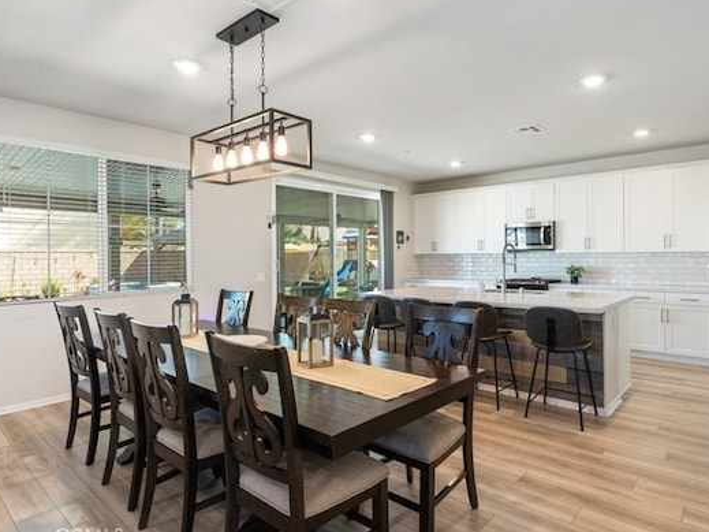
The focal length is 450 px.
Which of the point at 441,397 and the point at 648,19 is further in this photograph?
the point at 648,19

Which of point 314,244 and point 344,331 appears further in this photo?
point 314,244

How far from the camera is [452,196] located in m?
7.39

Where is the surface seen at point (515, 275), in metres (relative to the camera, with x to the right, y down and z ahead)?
(2.53, 0.15, 6.91)

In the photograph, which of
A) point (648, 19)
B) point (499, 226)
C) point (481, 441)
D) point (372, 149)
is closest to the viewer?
point (648, 19)

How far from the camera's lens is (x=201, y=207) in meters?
4.96

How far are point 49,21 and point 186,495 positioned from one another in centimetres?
262

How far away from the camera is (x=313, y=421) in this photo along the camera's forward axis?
1.56 meters

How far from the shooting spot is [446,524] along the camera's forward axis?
2197 mm

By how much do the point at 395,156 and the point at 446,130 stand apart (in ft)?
4.26

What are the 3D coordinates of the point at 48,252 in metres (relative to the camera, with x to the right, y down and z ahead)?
(-2.68, -0.12, 4.07)

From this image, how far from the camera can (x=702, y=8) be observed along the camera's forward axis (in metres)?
2.34

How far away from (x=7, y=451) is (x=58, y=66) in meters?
2.62

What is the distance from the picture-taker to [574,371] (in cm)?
366

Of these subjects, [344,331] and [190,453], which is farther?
[344,331]

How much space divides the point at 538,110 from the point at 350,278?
3.69 metres

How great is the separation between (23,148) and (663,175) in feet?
22.3

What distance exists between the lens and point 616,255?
6.00 meters

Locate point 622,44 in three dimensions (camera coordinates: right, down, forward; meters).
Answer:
(1.71, -1.41, 2.76)

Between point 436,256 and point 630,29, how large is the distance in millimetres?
5489

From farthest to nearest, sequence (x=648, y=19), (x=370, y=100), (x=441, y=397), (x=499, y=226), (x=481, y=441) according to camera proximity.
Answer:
(x=499, y=226) > (x=370, y=100) > (x=481, y=441) > (x=648, y=19) > (x=441, y=397)

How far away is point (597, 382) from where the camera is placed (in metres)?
3.58

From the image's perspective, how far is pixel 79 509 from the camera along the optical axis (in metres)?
2.41
